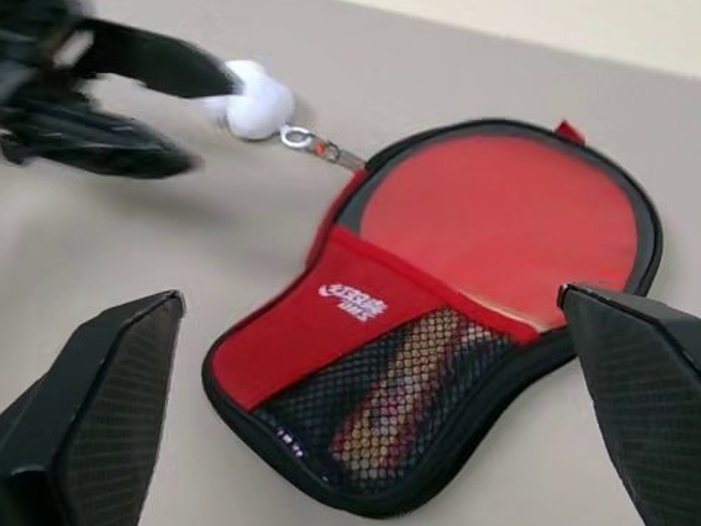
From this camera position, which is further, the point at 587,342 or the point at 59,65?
the point at 59,65

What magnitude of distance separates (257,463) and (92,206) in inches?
8.33

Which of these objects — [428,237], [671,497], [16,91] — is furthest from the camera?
[428,237]

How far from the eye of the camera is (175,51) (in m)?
0.274

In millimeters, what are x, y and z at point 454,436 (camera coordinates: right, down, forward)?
(46, 77, 259)

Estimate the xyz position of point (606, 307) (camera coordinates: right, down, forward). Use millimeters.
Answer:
(40, 7, 93)

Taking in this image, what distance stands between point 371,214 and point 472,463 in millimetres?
157

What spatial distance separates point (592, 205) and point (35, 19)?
12.31 inches

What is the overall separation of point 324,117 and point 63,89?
21.2 centimetres

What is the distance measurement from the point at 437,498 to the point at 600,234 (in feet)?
0.605

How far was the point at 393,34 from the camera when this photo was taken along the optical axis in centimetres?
51.4

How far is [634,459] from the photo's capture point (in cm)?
8.4

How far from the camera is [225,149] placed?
40.0cm

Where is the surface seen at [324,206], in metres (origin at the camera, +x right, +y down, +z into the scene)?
(-0.016, -0.036, 0.365)

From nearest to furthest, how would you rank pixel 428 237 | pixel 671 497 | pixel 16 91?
pixel 671 497
pixel 16 91
pixel 428 237

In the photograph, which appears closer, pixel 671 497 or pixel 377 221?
pixel 671 497

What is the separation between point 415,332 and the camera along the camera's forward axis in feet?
0.959

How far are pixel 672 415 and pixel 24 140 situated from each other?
0.249m

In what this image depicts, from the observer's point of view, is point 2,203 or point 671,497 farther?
point 2,203

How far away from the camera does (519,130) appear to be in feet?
1.332

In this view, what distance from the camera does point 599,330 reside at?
0.314 ft

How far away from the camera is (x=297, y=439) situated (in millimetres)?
256

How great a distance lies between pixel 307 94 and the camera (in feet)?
1.467
